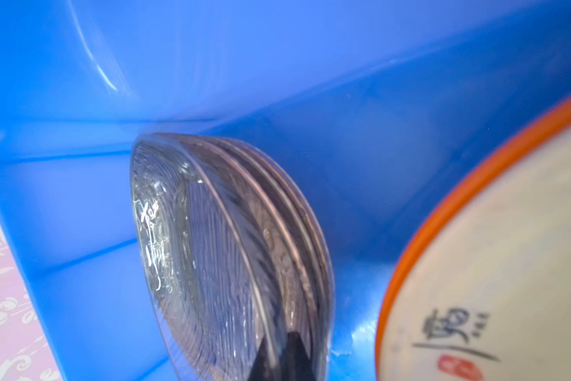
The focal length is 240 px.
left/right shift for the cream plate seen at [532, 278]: right by 1.9 inches
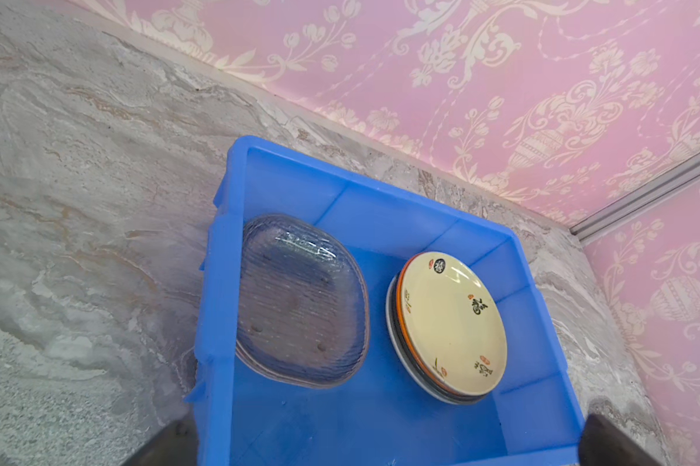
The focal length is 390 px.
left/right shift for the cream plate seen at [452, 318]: right by 2.9 inches
